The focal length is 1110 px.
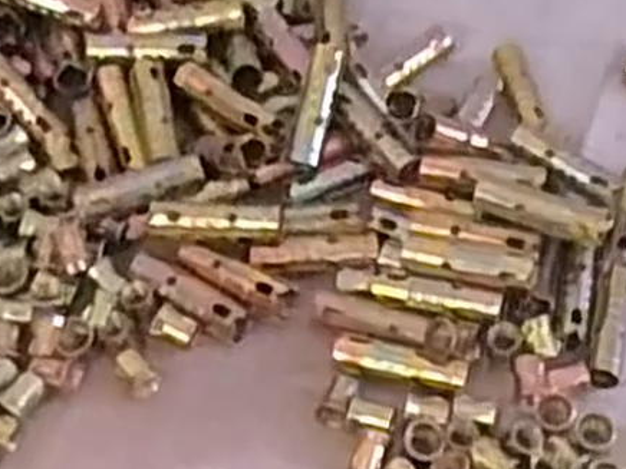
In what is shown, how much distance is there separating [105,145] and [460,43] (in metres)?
0.136

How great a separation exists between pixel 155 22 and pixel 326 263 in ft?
0.366

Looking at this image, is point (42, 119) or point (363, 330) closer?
point (363, 330)

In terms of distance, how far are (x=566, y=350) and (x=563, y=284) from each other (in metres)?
0.023

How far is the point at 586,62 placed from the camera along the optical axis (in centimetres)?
40.6

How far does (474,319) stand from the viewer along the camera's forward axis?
33.2 cm

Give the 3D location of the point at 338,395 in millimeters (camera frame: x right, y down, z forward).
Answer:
(8, 47, 329)

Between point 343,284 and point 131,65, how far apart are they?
11.0 centimetres

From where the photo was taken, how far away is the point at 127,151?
1.244 ft

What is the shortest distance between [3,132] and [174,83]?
5.9cm

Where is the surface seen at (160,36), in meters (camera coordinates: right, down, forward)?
(-0.053, -0.069, 0.392)

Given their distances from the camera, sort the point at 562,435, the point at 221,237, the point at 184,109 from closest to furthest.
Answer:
the point at 562,435 < the point at 221,237 < the point at 184,109

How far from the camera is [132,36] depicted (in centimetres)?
39.2

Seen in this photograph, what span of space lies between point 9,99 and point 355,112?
0.116 meters

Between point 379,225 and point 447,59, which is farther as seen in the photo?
point 447,59

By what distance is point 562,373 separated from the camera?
0.329 m

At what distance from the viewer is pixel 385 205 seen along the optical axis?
0.364 m

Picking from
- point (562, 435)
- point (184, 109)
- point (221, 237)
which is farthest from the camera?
point (184, 109)

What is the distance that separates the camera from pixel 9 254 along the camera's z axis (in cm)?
35.6

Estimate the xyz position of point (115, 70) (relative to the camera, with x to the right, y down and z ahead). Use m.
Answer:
(-0.068, -0.057, 0.389)

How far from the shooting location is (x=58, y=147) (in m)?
0.382

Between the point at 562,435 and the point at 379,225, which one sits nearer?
the point at 562,435

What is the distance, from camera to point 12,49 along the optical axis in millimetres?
404
